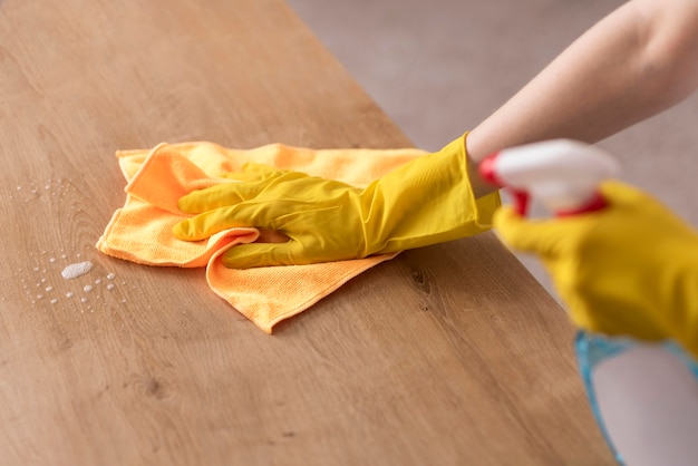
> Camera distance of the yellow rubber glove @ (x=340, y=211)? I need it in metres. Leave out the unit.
1.23
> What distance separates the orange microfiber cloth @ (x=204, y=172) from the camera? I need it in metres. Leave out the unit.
1.32
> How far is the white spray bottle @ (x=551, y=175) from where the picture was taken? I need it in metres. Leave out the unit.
0.85
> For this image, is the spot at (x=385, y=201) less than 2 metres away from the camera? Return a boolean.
True
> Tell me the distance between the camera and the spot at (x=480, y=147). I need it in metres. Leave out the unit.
1.19
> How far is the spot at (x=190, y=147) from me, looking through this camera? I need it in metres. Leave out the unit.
1.35
